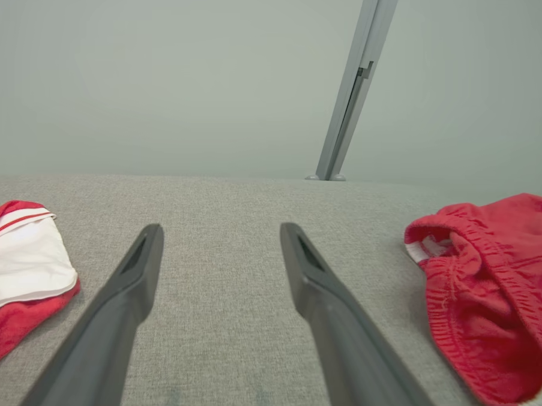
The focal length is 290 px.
> How far does pixel (149, 182) lie from the point of view of this shot?
It's 14.6 inches away.
> How far from the camera would you say pixel (101, 130) is?
Maybe 23.3 inches.
> Distance of pixel (20, 231) relative to pixel (101, 130)?
Just about 16.9 inches.
> Depth to pixel (20, 231), please.
I'd estimate 9.1 inches.
> How far does pixel (358, 259) lie from the point of view of this shot?
11.0 inches, roughly.
